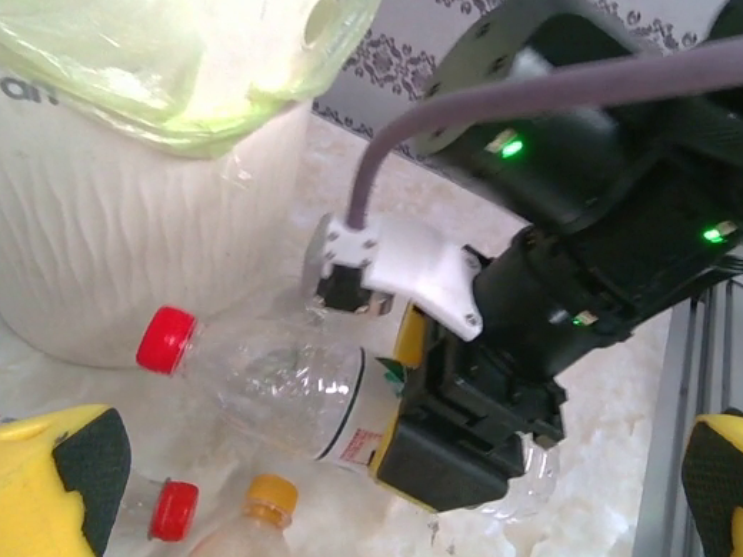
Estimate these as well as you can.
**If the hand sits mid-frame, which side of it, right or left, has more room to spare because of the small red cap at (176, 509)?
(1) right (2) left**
(1) right

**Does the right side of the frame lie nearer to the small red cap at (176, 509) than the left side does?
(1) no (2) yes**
(1) no

